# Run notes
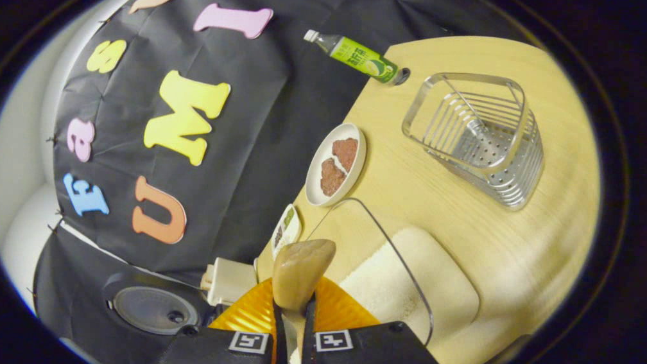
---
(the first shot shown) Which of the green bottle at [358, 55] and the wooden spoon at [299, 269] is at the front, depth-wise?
the wooden spoon
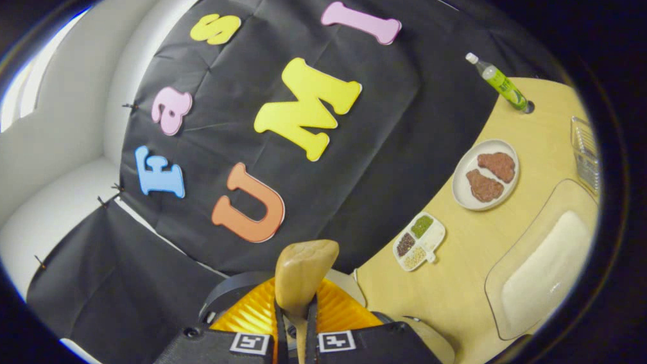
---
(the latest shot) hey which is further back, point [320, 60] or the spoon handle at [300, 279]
point [320, 60]
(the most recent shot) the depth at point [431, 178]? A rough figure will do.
around 73 centimetres
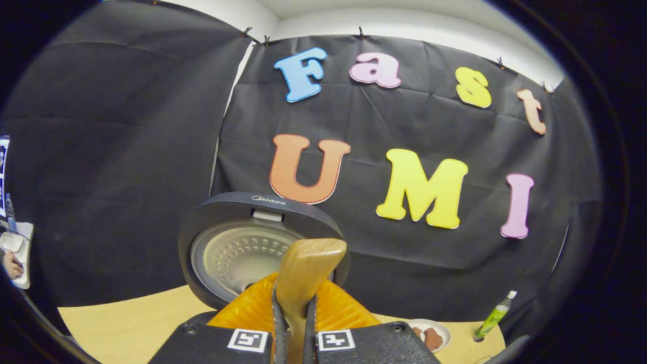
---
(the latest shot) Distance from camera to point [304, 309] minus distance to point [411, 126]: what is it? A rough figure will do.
around -69 centimetres
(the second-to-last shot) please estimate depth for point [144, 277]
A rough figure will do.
around 65 centimetres
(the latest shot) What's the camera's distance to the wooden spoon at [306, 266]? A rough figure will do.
around 9 centimetres
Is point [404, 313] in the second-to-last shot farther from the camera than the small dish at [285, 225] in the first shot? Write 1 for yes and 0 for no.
0
